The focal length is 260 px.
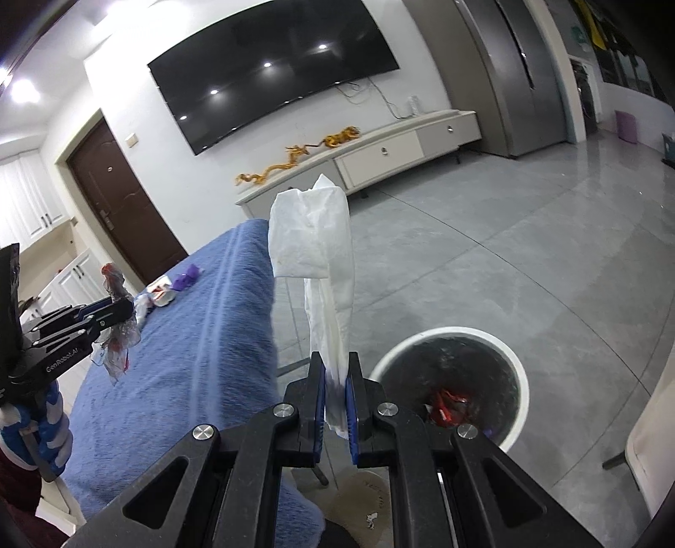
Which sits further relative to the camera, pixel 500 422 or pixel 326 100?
pixel 326 100

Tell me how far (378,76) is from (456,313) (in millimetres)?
1761

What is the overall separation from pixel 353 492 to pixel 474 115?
224.3cm

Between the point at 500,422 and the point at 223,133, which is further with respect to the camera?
the point at 223,133

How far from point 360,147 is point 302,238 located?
5.186ft

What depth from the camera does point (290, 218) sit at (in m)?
0.10

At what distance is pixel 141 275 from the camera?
7.554ft

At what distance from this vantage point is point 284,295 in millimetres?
1199

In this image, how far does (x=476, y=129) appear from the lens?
145.2 cm

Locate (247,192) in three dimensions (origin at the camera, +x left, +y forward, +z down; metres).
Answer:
(0.540, 1.485, -0.633)

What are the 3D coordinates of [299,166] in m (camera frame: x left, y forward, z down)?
(0.206, 1.451, -0.782)

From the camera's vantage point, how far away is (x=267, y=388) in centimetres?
26.4

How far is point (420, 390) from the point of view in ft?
1.52

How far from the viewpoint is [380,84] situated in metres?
1.41

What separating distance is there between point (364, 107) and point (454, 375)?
182.6cm

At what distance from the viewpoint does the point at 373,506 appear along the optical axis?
0.39m

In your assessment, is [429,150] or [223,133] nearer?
[223,133]

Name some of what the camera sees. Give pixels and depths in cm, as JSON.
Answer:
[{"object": "wrapper", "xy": [114, 278], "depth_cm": 17.2}, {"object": "white tissue", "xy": [317, 236], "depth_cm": 10.5}, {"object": "brown door", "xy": [122, 202], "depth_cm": 184.8}, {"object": "white trash bin", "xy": [521, 380], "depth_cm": 27.7}]
